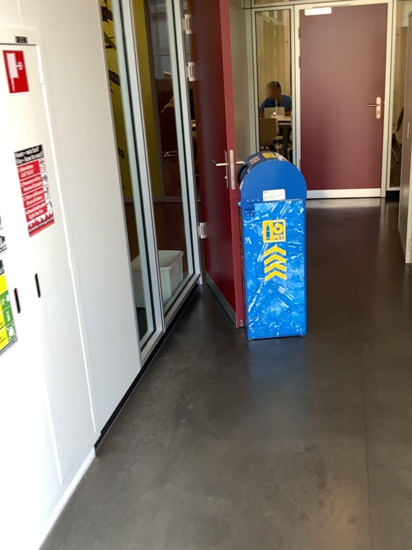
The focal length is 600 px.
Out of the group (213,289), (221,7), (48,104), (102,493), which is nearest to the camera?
(48,104)

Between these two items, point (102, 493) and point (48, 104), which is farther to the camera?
point (102, 493)

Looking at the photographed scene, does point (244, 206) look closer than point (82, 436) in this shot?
No

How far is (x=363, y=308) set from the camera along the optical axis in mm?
3967

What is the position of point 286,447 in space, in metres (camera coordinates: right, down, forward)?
(0.35, 0.75, 2.60)

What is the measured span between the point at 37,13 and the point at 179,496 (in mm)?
1854

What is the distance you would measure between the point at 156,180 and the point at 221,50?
3.88 ft

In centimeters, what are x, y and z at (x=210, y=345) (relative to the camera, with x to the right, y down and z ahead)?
(3, 43, 363)

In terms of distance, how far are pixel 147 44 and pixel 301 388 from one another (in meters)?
2.50

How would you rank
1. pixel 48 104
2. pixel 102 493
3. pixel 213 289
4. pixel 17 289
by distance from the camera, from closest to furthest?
pixel 17 289 → pixel 48 104 → pixel 102 493 → pixel 213 289

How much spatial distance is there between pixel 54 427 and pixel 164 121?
260 centimetres

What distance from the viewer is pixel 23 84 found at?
6.47ft

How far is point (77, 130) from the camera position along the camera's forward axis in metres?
2.46

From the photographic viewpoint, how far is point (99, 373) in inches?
107

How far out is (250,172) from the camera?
11.1 feet

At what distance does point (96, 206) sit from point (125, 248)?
1.38 ft

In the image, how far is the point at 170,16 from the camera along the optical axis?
3.95 m

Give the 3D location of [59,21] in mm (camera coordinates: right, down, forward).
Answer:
(-552, -957, 2296)

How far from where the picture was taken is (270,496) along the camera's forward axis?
2.31m

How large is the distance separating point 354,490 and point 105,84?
2.05 metres

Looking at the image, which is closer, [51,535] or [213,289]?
[51,535]

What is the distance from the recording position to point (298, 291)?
3581 mm

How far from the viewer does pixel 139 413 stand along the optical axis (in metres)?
2.94
